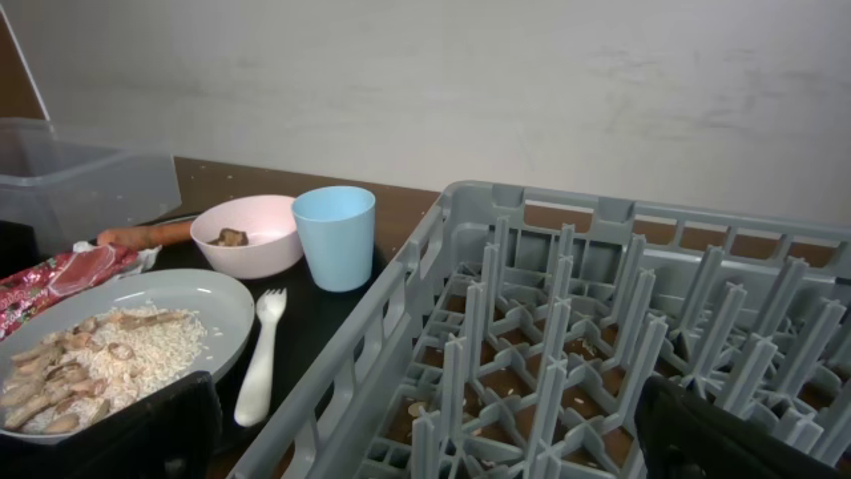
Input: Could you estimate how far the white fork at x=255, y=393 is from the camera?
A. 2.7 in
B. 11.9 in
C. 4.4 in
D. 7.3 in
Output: B.
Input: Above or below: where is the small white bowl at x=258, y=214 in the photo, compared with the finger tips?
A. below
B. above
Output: B.
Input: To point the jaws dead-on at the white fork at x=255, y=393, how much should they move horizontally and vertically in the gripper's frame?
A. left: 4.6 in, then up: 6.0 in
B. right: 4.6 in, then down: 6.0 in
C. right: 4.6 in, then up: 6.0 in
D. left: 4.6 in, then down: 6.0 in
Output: D.
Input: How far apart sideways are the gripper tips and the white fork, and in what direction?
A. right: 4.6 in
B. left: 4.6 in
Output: B.
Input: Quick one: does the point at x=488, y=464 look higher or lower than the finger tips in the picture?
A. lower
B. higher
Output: A.
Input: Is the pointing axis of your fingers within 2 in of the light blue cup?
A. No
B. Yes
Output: A.
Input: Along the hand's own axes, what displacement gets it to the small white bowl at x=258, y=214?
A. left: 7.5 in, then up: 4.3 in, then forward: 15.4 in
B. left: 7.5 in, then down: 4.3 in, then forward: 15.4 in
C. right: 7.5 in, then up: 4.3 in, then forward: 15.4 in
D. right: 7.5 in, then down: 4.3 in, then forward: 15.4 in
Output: B.
